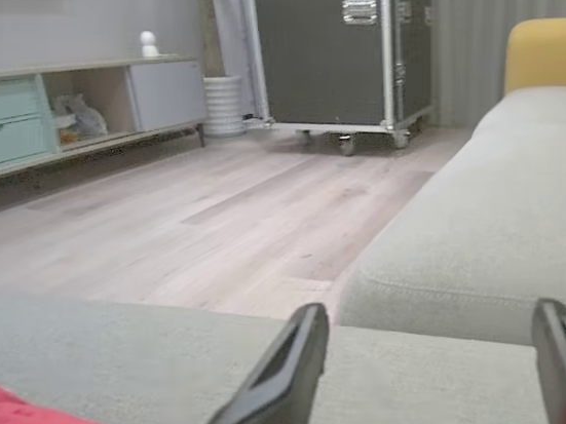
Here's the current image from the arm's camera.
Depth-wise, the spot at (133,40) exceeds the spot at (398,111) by 0.59 m.
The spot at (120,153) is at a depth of 3.24 m.
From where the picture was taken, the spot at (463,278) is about 0.54 m away.
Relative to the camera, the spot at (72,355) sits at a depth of 0.42 m.
